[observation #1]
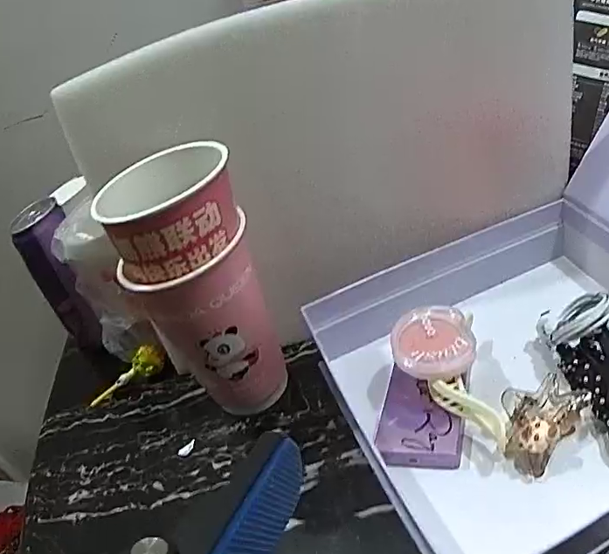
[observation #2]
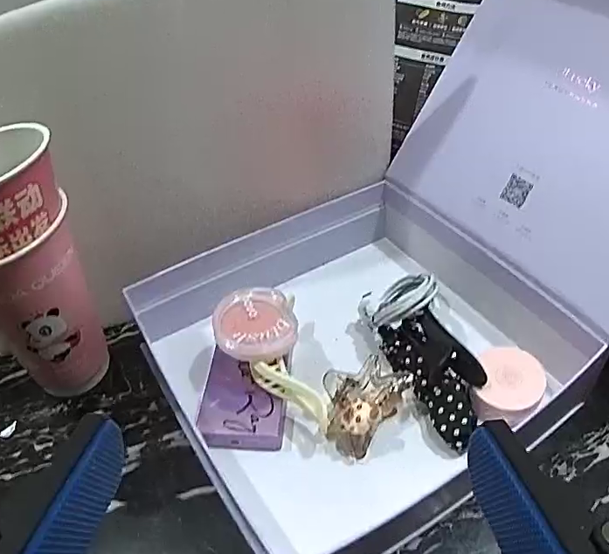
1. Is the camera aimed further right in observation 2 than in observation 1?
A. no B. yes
B
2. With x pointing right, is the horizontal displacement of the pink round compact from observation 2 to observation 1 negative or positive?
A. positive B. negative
A
